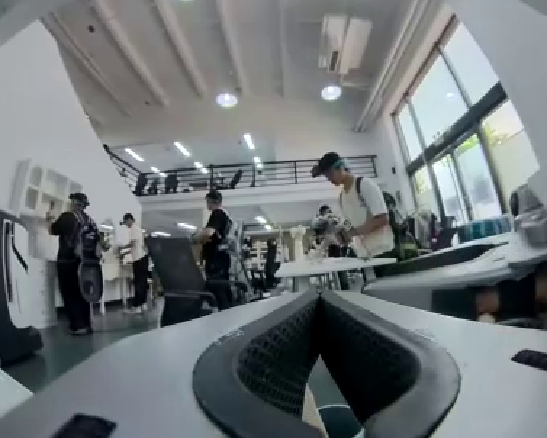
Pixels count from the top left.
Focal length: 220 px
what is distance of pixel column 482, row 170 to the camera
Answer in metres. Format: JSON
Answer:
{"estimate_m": 2.47}
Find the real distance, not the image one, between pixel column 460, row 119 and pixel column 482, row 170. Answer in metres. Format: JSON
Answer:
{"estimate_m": 0.93}
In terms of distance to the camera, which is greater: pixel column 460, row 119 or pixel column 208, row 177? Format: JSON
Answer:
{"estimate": "pixel column 208, row 177"}
